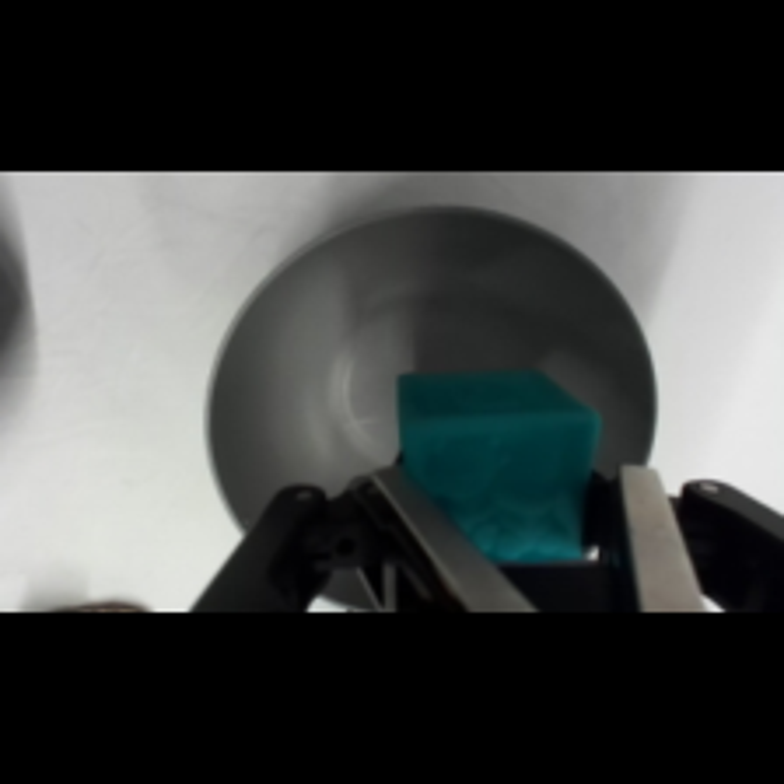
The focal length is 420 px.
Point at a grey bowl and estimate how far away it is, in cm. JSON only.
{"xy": [302, 386], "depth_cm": 21.1}
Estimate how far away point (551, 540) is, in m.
0.122
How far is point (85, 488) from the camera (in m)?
0.236
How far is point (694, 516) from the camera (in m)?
0.105
